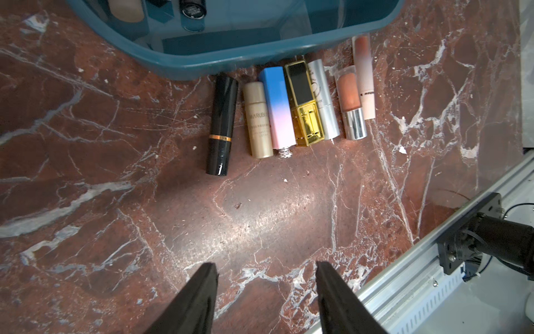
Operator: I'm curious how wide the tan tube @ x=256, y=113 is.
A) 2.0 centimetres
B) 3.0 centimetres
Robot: A
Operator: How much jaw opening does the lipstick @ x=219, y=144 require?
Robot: 1.8 centimetres.
